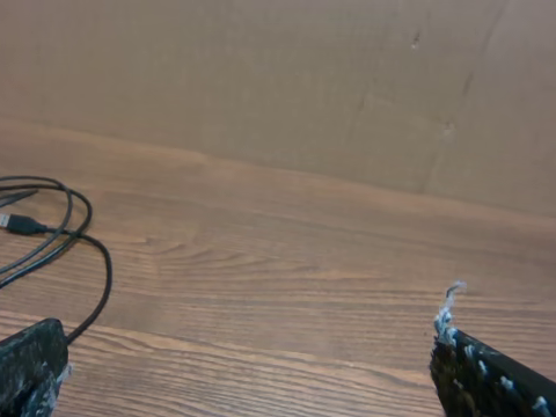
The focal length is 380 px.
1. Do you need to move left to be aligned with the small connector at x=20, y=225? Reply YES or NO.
YES
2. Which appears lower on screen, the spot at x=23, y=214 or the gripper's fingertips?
In the image, the gripper's fingertips appear lower than the spot at x=23, y=214.
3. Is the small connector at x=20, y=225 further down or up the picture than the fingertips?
In the picture, the small connector at x=20, y=225 appears further up.
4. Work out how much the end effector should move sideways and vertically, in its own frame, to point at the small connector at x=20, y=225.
The gripper should go 0.228 m left and 0.102 m down.
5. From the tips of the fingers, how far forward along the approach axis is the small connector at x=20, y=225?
About 0.249 m along the axis.
